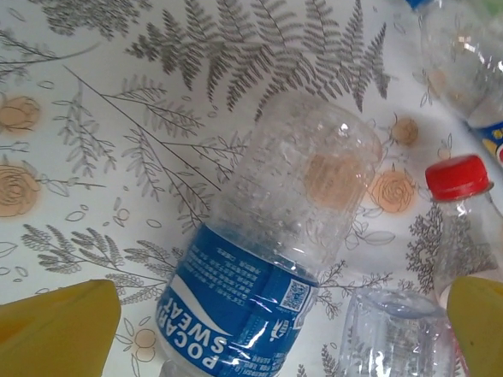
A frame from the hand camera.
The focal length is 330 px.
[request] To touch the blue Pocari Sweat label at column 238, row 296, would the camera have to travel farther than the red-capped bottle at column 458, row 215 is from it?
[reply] no
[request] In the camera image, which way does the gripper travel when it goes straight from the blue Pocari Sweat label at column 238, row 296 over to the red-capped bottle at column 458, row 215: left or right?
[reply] right
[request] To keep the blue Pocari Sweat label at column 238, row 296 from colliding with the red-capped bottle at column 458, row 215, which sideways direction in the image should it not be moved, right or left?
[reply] right
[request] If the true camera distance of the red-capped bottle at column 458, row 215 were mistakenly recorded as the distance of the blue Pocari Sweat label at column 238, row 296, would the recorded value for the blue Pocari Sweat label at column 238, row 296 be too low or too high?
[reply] too high
